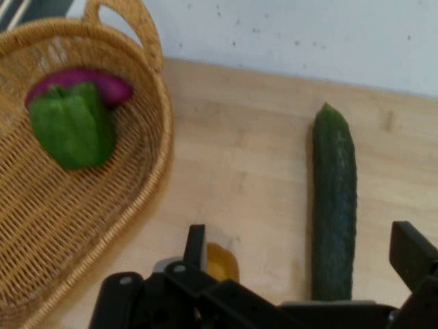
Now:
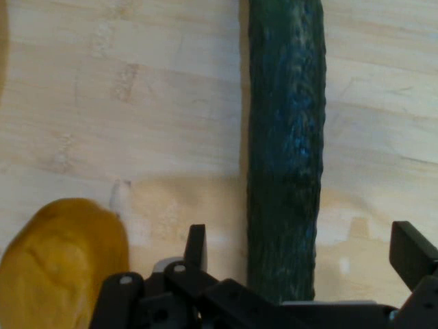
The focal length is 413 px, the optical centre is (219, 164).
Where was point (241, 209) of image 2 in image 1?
[306, 258]
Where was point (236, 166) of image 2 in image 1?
[303, 232]
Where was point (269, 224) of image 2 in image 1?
[324, 260]
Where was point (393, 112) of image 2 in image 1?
[398, 204]
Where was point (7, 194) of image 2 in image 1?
[168, 242]
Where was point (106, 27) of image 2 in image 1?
[229, 151]
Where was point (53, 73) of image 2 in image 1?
[198, 175]
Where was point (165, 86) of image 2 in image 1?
[261, 184]
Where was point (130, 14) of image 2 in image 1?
[243, 145]
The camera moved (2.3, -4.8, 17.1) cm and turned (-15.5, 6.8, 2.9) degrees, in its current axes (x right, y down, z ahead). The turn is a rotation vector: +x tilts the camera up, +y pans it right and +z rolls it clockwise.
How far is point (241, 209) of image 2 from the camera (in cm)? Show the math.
In image 1: (306, 258)
Lens distortion: small
Corrected for the turn = (306, 258) rotated by (15.5, -6.8, -2.9) degrees = (256, 141)
Parallax in y = 141 - 209 = -68 px
Pixels from centre = 141 - 164 = -23 px
Depth = (focal length × move down - pixels from centre × move ahead) / parallax = (413 × (-4.8) - (-23) × 17.1) / (-68) = (-1982.4 - (-393.3)) / (-68) = -1589.1 / (-68) = 23.4 cm
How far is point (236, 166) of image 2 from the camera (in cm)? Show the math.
In image 1: (303, 232)
Lens distortion: small
Corrected for the turn = (303, 232) rotated by (15.5, -6.8, -2.9) degrees = (253, 116)
Parallax in y = 116 - 166 = -50 px
Pixels from centre = 116 - 164 = -48 px
Depth = (focal length × move down - pixels from centre × move ahead) / parallax = (413 × (-4.8) - (-48) × 17.1) / (-50) = (-1982.4 - (-820.8)) / (-50) = -1161.6 / (-50) = 23.2 cm
